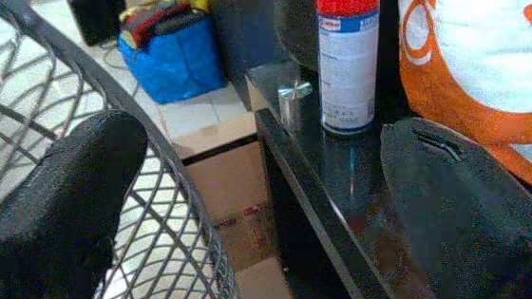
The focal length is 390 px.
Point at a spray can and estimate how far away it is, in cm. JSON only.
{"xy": [349, 34], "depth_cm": 36.4}
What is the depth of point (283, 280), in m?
0.89
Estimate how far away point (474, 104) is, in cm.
30.4
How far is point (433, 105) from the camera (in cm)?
33.5
